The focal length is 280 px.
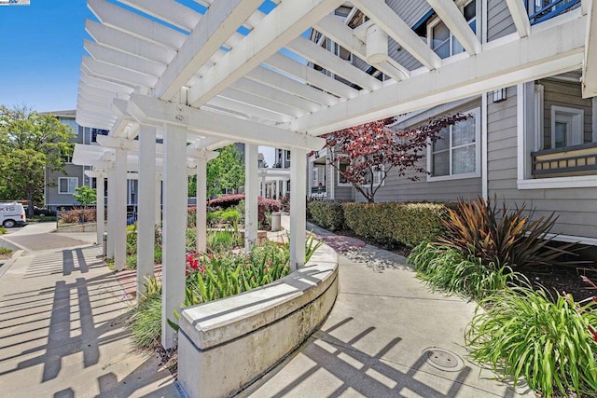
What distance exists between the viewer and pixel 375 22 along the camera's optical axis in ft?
7.43

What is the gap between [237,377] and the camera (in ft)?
7.89

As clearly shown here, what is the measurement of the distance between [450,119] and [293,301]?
6282 mm

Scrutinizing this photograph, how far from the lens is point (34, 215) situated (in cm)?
2248

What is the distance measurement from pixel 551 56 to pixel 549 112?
15.6ft

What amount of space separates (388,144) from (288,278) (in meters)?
5.15

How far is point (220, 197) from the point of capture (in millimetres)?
19016

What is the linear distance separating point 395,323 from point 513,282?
2219 mm

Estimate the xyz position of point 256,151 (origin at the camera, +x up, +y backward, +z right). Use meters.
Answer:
(0.91, -5.36, -0.81)

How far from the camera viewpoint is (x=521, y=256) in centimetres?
438

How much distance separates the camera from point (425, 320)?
3.52 m

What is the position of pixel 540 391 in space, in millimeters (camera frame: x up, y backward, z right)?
(-1573, -2273, 1972)

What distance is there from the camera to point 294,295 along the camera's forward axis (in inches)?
115

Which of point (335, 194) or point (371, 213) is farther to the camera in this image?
point (335, 194)

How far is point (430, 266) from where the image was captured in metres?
5.05

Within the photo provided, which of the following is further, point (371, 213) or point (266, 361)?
point (371, 213)

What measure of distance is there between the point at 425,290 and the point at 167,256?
386 centimetres

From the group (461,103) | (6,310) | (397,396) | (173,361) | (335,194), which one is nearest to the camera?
(397,396)

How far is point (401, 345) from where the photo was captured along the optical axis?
2982 mm

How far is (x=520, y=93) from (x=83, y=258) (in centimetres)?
1118

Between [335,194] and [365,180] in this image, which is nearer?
[365,180]

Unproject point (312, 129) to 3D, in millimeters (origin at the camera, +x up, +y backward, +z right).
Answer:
(1055, -4207, 204)

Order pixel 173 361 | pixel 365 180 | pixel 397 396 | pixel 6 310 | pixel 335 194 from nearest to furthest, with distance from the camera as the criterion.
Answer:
1. pixel 397 396
2. pixel 173 361
3. pixel 6 310
4. pixel 365 180
5. pixel 335 194
